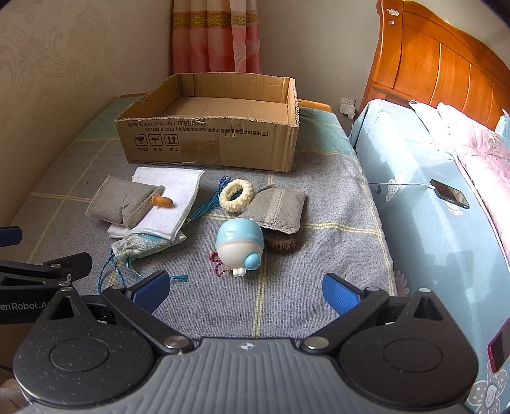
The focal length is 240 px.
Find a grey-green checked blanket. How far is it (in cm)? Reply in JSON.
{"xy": [279, 299], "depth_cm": 21.0}
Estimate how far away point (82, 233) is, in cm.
24.5
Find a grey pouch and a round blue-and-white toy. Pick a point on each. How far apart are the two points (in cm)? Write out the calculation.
Grey pouch: at (121, 202), depth ≈ 24.4 cm
Round blue-and-white toy: at (239, 239), depth ≈ 20.6 cm
Offset across the image ≈ 14.2 cm
Depth offset = 24.4 − 20.6 = 3.8 cm
Total distance = √(offset across the image² + depth offset²) = √(14.2² + 3.8²) = 14.7 cm
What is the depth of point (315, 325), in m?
0.192
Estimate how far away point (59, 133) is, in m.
0.351
